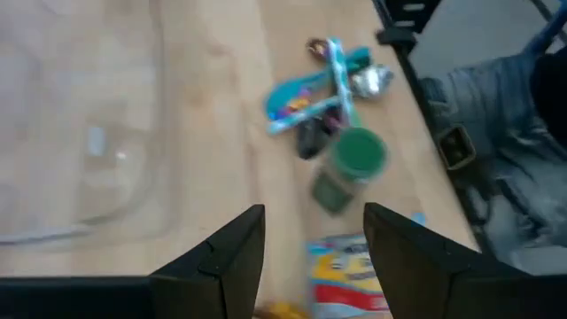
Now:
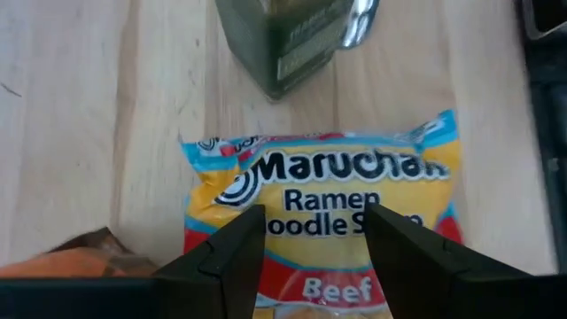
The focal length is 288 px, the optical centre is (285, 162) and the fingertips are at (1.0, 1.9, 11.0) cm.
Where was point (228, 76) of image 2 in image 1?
[308, 208]
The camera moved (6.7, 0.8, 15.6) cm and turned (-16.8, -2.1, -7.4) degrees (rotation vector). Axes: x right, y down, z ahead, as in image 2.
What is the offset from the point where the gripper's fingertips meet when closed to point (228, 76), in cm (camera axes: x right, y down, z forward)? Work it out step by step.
Same point in image 1: (308, 208)
Lens distortion: small
Corrected for the turn = (308, 208) rotated by (16.8, 2.1, 7.4) degrees = (318, 126)
Parallax in x = 318 − 228 = 90 px
Pixels from centre = 318 − 285 = 33 px
Depth = (focal length × move right − pixels from centre × move ahead) / parallax = (288 × 6.7 − 33 × 15.6) / 90 = (1929.6 − 514.8) / 90 = 1414.8 / 90 = 15.7 cm
Right of the camera = (x − centre x) × depth / focal length = (228 − 285) × 15.7 / 288 = -3.1 cm
Down from the camera = (y − centre y) × depth / focal length = (76 − 162) × 15.7 / 288 = -4.7 cm
From the fingertips = (right, down, depth) − fingertips = (-3.1, -4.7, 15.7) − (1.0, 1.9, 11.0) = (-4.1, -6.6, 4.7) cm
Between the fingers? no
